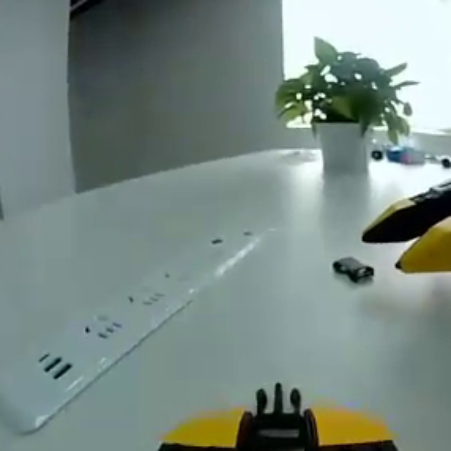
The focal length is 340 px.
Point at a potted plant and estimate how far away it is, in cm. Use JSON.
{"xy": [346, 95], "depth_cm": 71.5}
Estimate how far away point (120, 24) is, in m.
2.15
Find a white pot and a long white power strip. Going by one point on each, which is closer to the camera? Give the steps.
White pot: pixel (342, 142), depth ≈ 77.7 cm
Long white power strip: pixel (59, 368), depth ≈ 14.1 cm
Compare the depths: 14.1 < 77.7
Closer: long white power strip
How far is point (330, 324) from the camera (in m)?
0.18
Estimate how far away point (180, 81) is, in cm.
220.4
